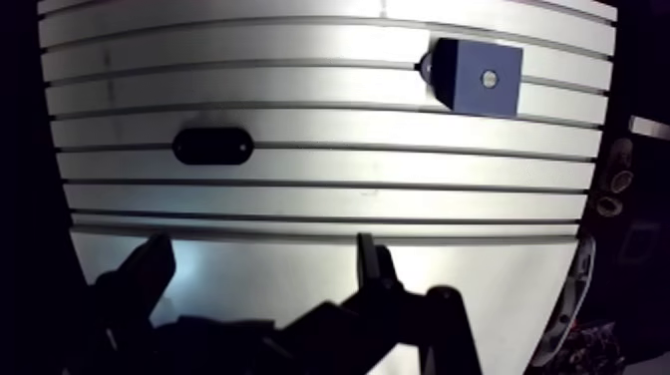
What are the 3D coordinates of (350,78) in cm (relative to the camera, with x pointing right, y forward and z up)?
(2.2, 42.4, 13.7)

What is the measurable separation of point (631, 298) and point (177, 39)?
8.729ft

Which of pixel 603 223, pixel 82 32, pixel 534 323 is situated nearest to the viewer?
pixel 82 32

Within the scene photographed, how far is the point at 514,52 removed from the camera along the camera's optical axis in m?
0.339

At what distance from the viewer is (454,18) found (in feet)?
1.278

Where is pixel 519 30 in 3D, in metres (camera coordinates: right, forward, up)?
(0.229, 0.390, 0.203)

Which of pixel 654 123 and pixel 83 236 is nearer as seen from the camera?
pixel 83 236

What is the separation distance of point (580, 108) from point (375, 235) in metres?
0.338

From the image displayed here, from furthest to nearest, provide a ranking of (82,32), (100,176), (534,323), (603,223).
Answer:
(603,223)
(534,323)
(100,176)
(82,32)

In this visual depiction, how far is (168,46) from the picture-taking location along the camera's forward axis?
0.404 m

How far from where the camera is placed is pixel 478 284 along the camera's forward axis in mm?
533

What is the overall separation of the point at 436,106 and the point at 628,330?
263.3 centimetres

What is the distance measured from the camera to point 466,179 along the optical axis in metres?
0.472

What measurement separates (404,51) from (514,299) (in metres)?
0.416

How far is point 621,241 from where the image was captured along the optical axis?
164.2 cm

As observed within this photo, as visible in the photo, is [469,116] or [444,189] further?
[444,189]

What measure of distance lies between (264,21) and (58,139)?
34.7 centimetres

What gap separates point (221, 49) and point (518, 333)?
63.6 centimetres

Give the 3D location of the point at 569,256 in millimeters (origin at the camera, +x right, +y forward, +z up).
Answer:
(375, 511, -93)

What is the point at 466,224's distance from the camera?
50.4 cm

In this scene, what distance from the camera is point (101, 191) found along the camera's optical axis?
48.5 centimetres

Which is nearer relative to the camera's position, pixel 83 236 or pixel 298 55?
pixel 298 55

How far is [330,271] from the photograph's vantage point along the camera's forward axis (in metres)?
0.517
